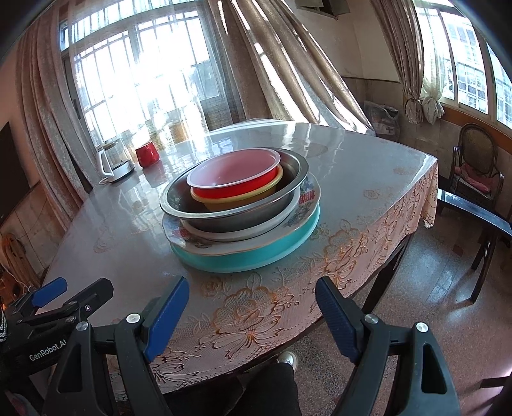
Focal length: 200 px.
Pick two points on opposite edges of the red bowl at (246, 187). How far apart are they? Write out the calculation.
True span ≈ 8.6 cm
Edges: (197, 195), (275, 176)
Apparent span = √((275 − 197)² + (195 − 176)²) = 80 px
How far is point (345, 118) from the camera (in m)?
1.208
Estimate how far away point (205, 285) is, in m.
0.192
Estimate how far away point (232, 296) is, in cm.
17.6
